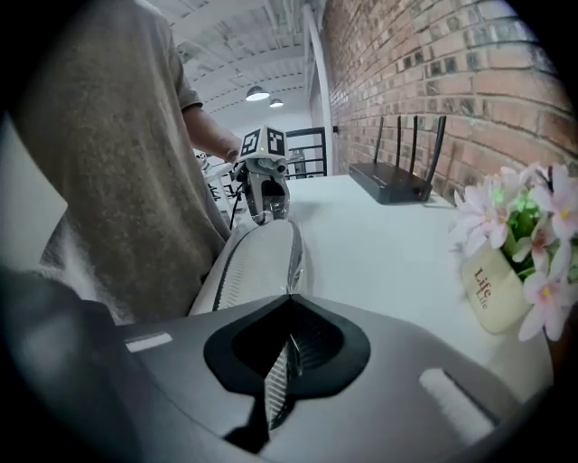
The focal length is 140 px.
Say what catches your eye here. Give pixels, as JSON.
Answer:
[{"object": "ribbed sole", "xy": [257, 261]}]

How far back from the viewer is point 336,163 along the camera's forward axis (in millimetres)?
1635

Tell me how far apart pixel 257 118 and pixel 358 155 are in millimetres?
4757

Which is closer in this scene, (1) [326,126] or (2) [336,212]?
(2) [336,212]

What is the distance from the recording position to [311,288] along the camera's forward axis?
172 mm

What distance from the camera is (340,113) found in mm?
1184

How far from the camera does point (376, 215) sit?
0.888 ft

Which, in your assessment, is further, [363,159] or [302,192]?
[363,159]

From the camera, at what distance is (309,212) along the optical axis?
32.1 centimetres

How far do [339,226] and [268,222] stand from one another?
0.454 ft

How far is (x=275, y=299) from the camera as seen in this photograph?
0.098 m

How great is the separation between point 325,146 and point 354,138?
578mm

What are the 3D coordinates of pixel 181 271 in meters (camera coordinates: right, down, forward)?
(-0.160, 0.064, 0.164)

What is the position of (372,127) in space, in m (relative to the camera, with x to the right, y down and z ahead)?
(0.502, -0.621, 0.646)

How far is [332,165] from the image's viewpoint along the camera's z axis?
1553 mm

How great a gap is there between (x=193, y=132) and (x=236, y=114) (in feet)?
18.296

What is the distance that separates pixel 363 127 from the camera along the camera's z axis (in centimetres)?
76.2

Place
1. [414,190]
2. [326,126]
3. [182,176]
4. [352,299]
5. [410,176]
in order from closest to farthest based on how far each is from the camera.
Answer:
[352,299]
[182,176]
[414,190]
[410,176]
[326,126]
